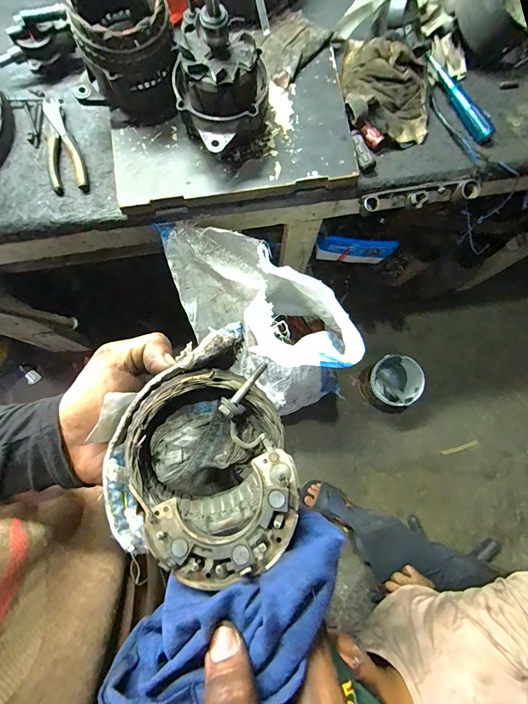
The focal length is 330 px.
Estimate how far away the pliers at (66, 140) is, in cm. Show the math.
Edge pixels: (46, 98), (62, 195)
True size across the line of sight ≈ 16.0 cm
Apparent size = √((62 - 46)² + (195 - 98)²) = 98 px
Distance from the camera = focal length · true size / apparent size = 330 · 16.0 / 98 = 53.9 cm
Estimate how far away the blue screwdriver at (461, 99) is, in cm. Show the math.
Edge pixels: (426, 57), (491, 138)
True size across the line of sight ≈ 17.5 cm
Apparent size = √((491 - 426)² + (138 - 57)²) = 104 px
Distance from the camera = focal length · true size / apparent size = 330 · 17.5 / 104 = 55.5 cm
